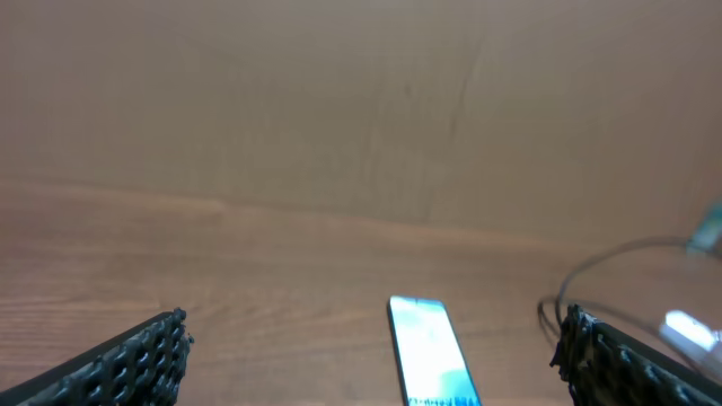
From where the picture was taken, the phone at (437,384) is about three hundred sixty-four millimetres away.
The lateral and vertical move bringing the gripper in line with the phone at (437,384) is seventy-five millimetres to the right and two hundred forty-nine millimetres down.
